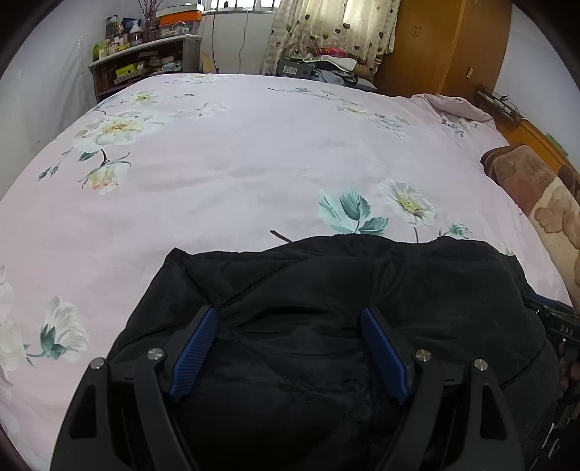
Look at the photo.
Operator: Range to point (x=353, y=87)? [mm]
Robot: 1149 mm.
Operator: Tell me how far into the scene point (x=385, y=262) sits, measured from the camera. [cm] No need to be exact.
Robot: 16 cm.
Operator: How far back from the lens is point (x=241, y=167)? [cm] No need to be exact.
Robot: 26 cm.
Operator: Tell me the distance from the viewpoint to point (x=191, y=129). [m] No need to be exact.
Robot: 0.31 m.
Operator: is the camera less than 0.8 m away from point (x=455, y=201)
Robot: Yes.
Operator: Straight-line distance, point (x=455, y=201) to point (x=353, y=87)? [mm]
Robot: 1275 mm.
